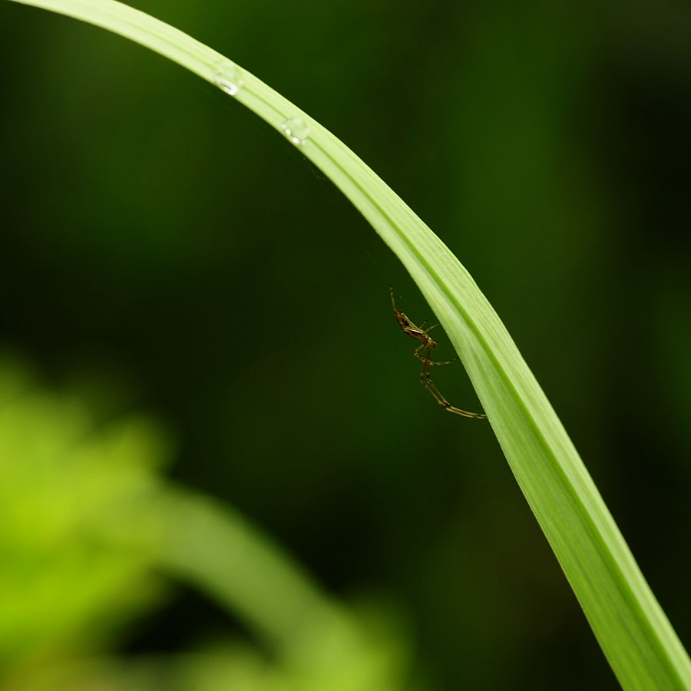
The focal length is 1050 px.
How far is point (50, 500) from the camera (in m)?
0.148
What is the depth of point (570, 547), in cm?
7.2
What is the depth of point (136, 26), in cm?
7.9
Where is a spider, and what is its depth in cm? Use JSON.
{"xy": [428, 360], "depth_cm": 12.6}
